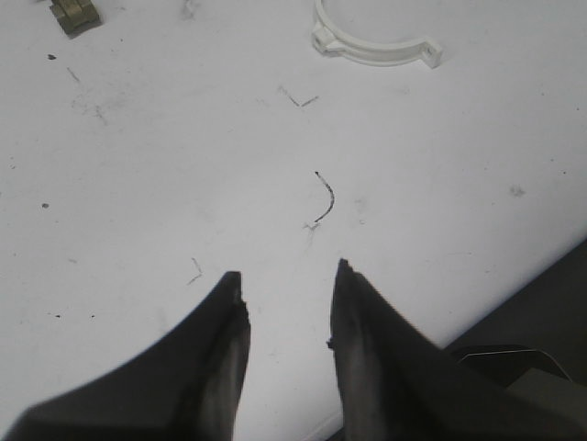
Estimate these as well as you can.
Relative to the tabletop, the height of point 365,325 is 21.0 cm.
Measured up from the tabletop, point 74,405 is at 24.0 cm.
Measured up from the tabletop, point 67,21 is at 1.6 cm.
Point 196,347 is 22.2 cm above the tabletop.
